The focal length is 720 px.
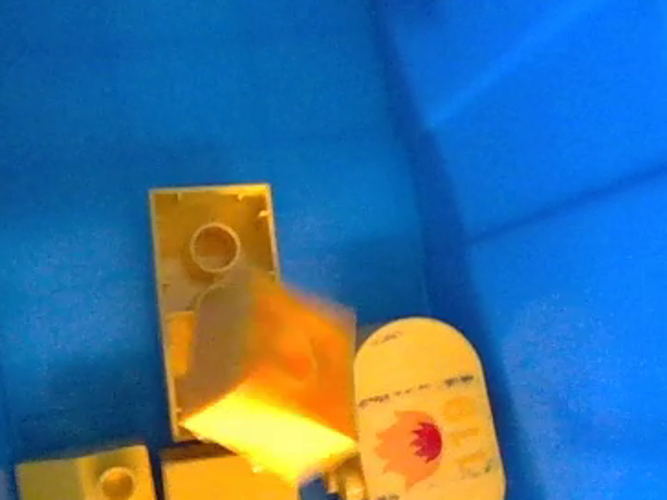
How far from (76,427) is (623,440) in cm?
13.6

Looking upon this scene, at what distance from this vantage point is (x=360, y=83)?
0.746ft

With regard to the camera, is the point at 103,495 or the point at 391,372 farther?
the point at 391,372

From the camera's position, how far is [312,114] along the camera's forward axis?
222mm

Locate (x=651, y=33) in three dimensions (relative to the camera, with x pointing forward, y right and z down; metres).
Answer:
(0.128, 0.055, -0.037)

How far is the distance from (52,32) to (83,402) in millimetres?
104

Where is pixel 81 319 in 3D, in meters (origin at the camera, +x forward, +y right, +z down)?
(0.192, -0.069, 0.019)

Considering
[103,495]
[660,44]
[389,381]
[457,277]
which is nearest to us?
[660,44]

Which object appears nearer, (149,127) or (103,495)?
(103,495)

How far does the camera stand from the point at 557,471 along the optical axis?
0.548 ft

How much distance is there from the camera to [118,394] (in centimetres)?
19.1

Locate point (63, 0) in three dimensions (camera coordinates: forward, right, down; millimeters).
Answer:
(206, -77, -70)

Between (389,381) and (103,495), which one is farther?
(389,381)

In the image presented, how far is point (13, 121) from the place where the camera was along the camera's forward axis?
0.646 ft

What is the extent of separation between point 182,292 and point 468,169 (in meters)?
0.08

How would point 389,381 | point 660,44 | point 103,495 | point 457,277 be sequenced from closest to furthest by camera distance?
point 660,44
point 103,495
point 389,381
point 457,277

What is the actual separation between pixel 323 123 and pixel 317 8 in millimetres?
36

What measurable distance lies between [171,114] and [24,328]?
2.89 inches

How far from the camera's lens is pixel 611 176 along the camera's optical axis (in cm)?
14.1

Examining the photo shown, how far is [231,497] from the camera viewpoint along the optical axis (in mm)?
165

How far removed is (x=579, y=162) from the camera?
14.9 centimetres

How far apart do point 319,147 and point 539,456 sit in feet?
0.36

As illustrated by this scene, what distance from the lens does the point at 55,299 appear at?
0.628 feet
